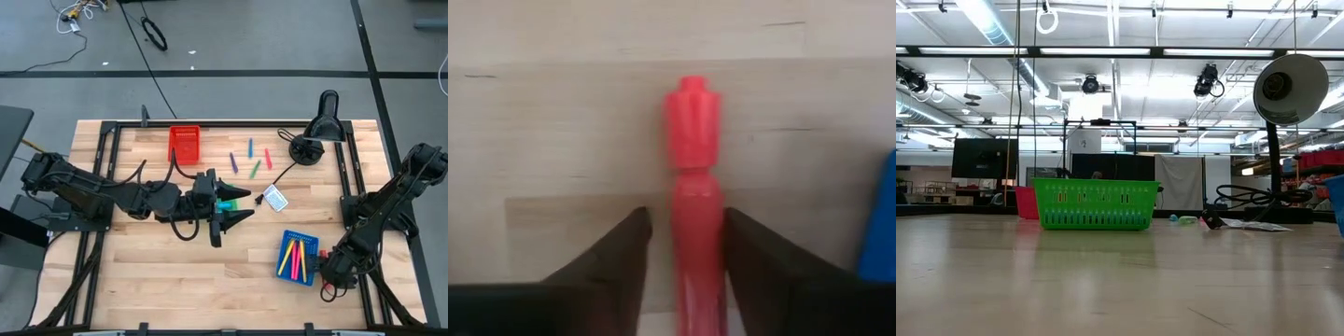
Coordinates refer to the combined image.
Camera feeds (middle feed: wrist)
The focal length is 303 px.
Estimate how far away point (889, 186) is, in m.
0.100
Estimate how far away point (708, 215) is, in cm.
9.0
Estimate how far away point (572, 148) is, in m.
0.101
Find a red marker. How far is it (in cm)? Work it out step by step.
Position in the image: (695, 197)
Opposite edges: (672, 206), (722, 205)
Apparent size = √((722 − 672)² + (206 − 205)²) = 50 px
Real size ≈ 1.5 cm
Depth = focal length × real size / apparent size = 303 × 1.5 / 50 = 9.1 cm
